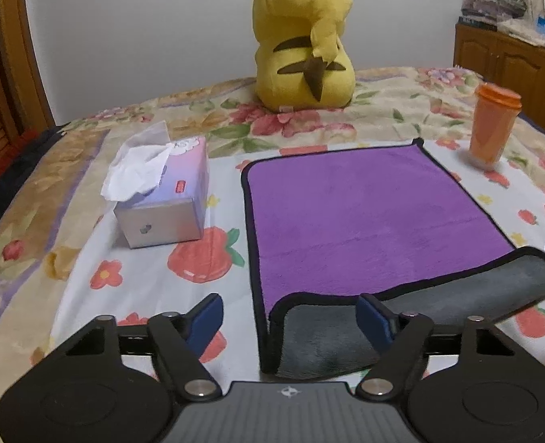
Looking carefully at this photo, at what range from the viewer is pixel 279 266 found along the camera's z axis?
28.0 centimetres

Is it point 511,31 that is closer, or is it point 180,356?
point 180,356

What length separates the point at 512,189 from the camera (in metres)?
0.357

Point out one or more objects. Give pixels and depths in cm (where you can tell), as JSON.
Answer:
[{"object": "wooden cabinet", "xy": [529, 68]}, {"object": "yellow Pikachu plush", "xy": [304, 40], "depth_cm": 56.4}, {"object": "grey underside", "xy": [455, 303], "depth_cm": 20.9}, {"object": "tissue box", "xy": [163, 192], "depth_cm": 29.6}, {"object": "orange lidded cup", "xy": [493, 128], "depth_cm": 35.4}, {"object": "purple towel", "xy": [364, 209], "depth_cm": 33.7}]

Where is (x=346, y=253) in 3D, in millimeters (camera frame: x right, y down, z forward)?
(72, 31, 285)

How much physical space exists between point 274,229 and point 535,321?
293mm

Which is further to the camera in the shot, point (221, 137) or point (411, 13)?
point (411, 13)

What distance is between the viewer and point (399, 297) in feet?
0.755

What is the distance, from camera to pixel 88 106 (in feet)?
4.750

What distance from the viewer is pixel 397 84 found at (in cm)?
79.0

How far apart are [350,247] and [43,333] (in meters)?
0.343

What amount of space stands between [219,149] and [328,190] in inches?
10.23

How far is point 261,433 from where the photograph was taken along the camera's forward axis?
45 millimetres

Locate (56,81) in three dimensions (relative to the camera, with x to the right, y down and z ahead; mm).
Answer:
(-1305, -840, 1289)

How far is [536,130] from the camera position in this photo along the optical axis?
0.583 metres

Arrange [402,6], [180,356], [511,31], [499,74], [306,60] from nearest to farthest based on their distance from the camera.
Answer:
[180,356]
[306,60]
[511,31]
[499,74]
[402,6]

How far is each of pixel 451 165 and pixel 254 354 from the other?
40.9 centimetres

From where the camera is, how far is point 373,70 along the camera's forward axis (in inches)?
34.65
